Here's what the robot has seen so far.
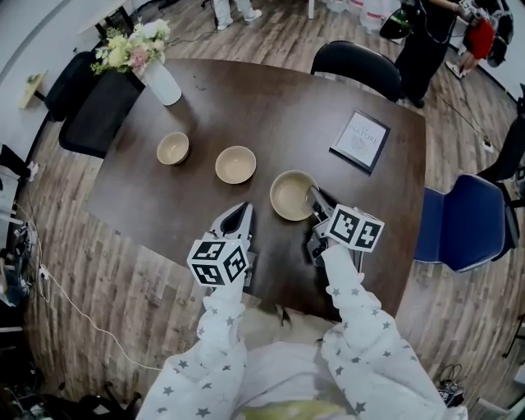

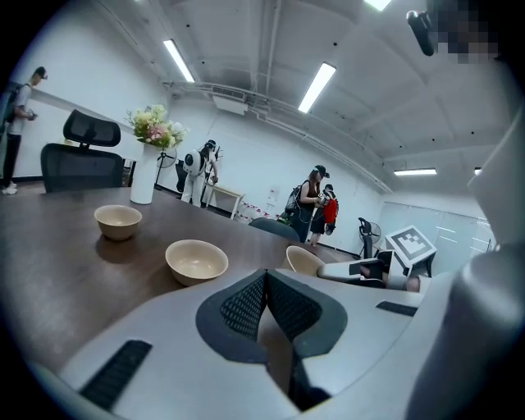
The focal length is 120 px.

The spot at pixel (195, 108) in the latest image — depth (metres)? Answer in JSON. {"answer_m": 2.84}
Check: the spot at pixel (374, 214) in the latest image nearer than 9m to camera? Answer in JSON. {"answer": true}
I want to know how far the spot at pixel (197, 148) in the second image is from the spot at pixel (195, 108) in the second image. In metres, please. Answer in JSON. {"answer_m": 1.35}
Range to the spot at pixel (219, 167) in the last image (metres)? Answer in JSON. {"answer_m": 3.17}
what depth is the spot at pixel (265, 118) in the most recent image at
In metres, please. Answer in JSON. {"answer_m": 2.67}
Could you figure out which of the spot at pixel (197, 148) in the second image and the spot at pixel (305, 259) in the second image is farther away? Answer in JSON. {"answer": "spot at pixel (197, 148) in the second image"}
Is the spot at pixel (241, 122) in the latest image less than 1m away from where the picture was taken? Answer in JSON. {"answer": false}
